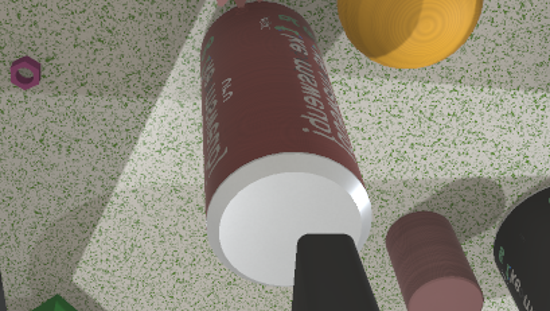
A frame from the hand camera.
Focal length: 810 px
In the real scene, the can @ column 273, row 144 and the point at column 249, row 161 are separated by 0.4 inches, point to point.
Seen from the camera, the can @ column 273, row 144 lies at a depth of 10.0 inches.
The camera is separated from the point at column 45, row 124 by 15.0 inches.
